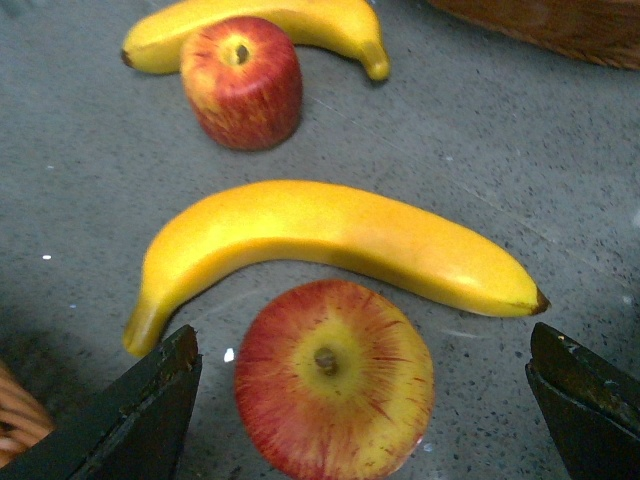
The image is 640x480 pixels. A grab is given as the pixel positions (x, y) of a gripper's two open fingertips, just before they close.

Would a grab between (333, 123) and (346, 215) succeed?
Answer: No

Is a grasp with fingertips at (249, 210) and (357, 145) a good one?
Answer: No

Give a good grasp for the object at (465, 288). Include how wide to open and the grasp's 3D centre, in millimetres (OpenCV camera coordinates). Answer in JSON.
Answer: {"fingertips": [[329, 181], [338, 309]], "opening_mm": 77, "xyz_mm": [7, -3, 209]}

